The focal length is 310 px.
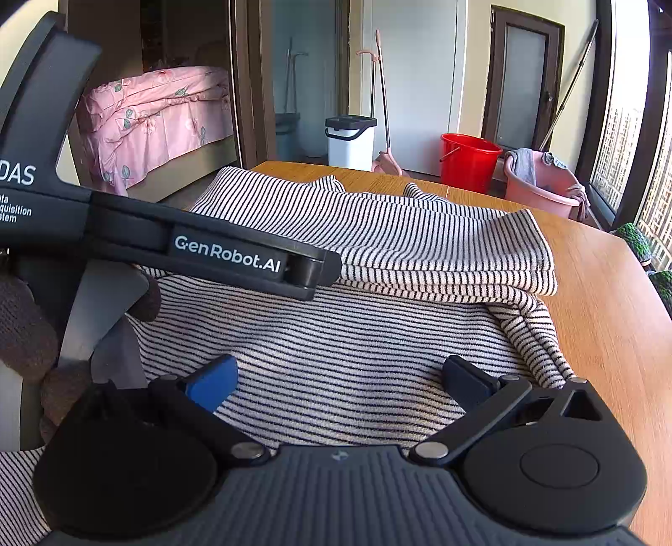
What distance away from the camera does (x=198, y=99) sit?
1.315 m

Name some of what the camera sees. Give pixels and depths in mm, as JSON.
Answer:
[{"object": "pink floral cover", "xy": [156, 122], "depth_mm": 1164}]

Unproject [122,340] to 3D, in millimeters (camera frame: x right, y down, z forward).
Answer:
(-102, 26, 118)

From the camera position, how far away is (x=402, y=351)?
0.136 meters

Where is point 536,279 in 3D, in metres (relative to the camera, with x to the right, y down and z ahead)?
(0.098, -0.002, 0.134)

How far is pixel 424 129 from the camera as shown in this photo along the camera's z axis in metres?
1.690

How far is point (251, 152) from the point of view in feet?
3.935

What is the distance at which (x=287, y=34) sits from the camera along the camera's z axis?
1.393m

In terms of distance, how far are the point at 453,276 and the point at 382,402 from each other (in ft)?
0.228

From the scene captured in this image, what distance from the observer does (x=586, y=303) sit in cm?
20.6

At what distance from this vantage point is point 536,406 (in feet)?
0.227

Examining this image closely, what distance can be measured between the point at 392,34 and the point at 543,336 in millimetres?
1959

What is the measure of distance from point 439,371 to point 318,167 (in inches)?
13.56

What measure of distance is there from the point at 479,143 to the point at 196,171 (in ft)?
5.397

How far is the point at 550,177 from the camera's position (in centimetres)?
131.9

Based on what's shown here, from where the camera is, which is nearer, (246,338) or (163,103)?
(246,338)

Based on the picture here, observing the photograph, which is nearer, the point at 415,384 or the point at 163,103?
the point at 415,384

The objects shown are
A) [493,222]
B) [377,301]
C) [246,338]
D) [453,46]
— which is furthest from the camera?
[453,46]
